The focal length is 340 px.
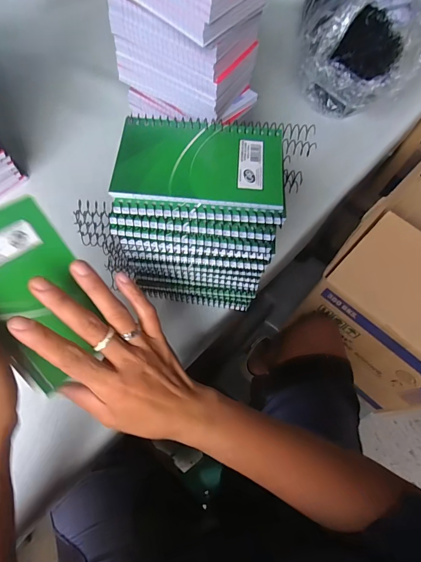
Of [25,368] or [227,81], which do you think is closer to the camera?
[25,368]

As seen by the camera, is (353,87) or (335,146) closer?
(353,87)

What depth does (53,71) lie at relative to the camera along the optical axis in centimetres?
58.3

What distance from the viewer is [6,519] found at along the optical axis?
0.708 ft

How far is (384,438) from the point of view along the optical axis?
1.11 m

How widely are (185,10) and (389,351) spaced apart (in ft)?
1.79

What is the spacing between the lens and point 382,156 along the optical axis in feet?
1.93

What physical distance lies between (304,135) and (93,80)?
355 mm

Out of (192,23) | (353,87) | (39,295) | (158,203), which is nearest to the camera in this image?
(39,295)

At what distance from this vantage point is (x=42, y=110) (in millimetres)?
525

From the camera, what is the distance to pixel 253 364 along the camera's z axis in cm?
94.5

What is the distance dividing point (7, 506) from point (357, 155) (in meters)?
0.61

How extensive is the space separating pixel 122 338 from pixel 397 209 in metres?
0.71

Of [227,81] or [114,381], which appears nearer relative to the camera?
[114,381]

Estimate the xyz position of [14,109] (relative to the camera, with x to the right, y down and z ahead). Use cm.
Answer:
(-29.9, -25.8, 51.5)

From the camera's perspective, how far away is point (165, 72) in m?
0.37

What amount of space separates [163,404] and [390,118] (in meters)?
0.55

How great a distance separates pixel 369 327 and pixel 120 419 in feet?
1.53

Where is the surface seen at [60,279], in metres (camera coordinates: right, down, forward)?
(-0.115, 0.000, 0.250)

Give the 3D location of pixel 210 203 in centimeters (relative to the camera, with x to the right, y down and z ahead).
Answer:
(-0.1, -5.7, 25.9)

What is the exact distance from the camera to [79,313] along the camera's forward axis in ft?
0.74

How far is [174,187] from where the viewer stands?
0.26 metres

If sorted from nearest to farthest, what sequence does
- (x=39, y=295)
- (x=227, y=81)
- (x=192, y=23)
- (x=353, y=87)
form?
(x=39, y=295) < (x=192, y=23) < (x=227, y=81) < (x=353, y=87)
